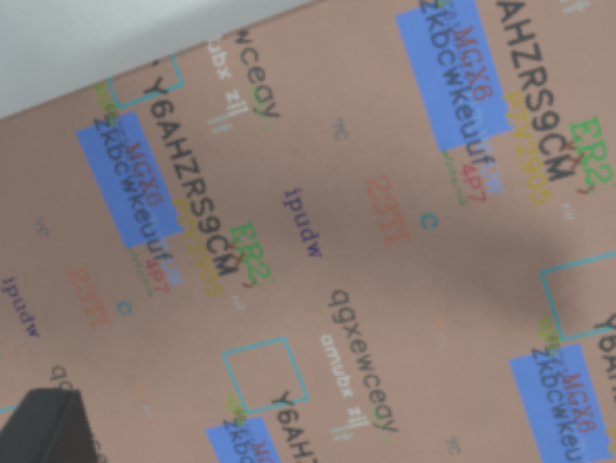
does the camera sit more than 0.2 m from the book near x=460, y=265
no
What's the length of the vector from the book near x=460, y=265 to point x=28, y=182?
0.087 m
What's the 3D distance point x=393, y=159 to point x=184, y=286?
0.050 m
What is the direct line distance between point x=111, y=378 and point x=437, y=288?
0.073 m
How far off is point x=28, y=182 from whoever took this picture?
0.167 m
